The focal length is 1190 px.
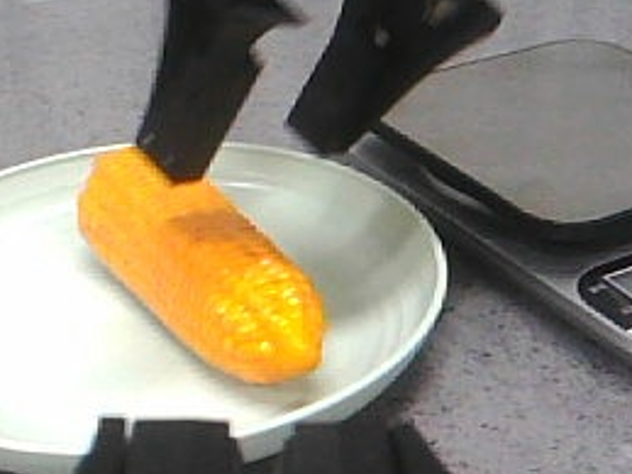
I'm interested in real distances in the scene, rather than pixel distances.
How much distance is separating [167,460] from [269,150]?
368 millimetres

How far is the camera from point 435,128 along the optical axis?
46.6 cm

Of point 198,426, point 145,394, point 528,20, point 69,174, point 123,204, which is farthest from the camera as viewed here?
point 528,20

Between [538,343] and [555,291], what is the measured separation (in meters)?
0.020

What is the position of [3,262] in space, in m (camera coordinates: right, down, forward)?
(-0.116, 0.009, 0.439)

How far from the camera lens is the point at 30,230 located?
456mm

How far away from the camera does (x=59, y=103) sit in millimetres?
603

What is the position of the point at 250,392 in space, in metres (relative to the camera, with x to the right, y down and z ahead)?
(-0.021, 0.048, 0.372)

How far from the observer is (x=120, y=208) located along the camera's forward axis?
40.2 cm

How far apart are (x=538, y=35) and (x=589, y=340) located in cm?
30.8

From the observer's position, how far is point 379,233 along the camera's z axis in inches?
16.81

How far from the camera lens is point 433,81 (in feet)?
1.668

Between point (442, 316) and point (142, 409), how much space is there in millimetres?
111

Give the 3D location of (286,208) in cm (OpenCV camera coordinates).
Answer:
(-1.1, -1.1, 45.7)

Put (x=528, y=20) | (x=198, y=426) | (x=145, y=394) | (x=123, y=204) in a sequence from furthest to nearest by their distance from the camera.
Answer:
(x=528, y=20)
(x=123, y=204)
(x=145, y=394)
(x=198, y=426)

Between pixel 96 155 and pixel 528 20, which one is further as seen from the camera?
pixel 528 20

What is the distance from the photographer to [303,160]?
0.462 m

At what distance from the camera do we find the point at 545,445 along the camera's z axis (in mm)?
353

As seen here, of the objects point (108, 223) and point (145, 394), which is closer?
point (145, 394)

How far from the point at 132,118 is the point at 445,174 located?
0.665 feet

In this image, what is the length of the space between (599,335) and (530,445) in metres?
0.046

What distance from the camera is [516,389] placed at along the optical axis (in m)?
0.376
